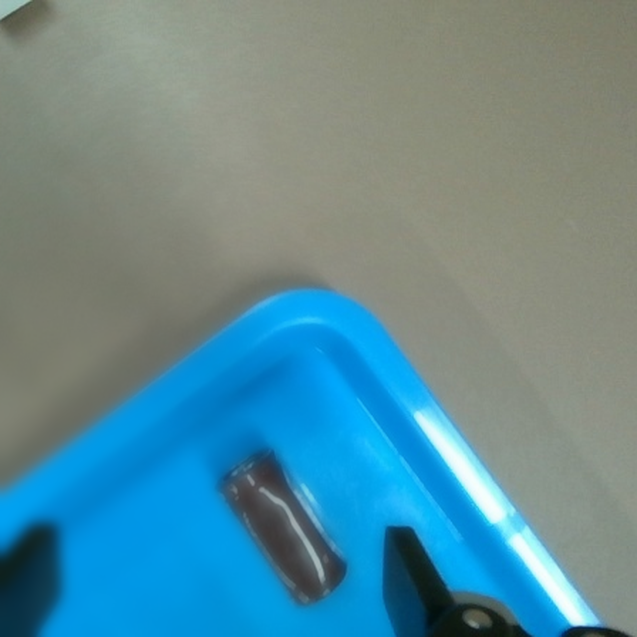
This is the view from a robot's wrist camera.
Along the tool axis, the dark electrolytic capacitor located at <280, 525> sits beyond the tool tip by 6.0 cm.
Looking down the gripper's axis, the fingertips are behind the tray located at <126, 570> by 8.7 cm.
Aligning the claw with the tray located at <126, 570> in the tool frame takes 5.0 cm to the left and 4.9 cm down.
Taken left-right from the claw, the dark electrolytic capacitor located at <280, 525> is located 2.0 cm to the right.
